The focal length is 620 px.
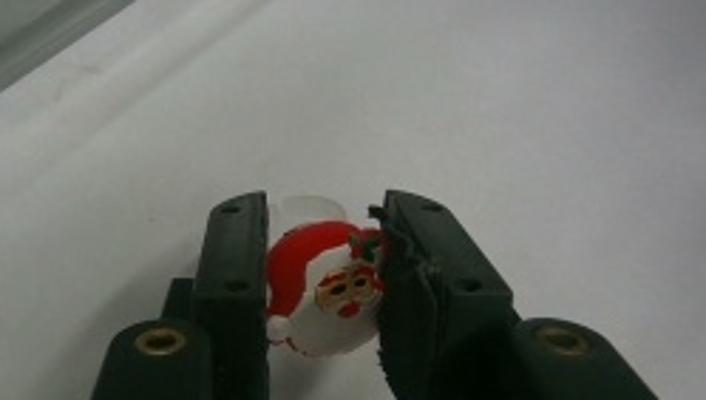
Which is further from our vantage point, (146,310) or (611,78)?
(611,78)

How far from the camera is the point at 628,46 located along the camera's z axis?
18.3 centimetres

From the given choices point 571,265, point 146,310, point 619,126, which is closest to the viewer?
point 146,310

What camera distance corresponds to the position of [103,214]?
0.433 ft

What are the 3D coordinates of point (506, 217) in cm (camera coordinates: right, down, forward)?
(3.5, 0.4, 15.2)

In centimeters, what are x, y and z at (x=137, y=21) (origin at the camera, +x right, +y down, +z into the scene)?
(-5.6, -4.7, 15.6)

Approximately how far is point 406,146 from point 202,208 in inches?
2.06

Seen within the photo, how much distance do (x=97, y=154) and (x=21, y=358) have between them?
0.049m

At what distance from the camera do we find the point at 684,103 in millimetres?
177

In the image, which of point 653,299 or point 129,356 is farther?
point 653,299

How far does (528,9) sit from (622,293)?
3.24 inches

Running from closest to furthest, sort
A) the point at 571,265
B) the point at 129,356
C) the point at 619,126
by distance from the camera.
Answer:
the point at 129,356 < the point at 571,265 < the point at 619,126

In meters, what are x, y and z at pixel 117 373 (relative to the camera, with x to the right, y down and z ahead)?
(-0.024, 0.018, 0.060)

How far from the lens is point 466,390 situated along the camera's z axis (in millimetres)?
68

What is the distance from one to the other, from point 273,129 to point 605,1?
0.106 m

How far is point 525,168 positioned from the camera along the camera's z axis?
159 millimetres

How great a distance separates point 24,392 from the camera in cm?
11.3

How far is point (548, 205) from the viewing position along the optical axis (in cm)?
15.5

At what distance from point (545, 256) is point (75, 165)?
0.111 meters

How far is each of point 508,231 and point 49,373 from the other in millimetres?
107

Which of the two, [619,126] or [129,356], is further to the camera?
[619,126]

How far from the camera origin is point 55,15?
134 mm

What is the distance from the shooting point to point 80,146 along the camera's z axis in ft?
0.452
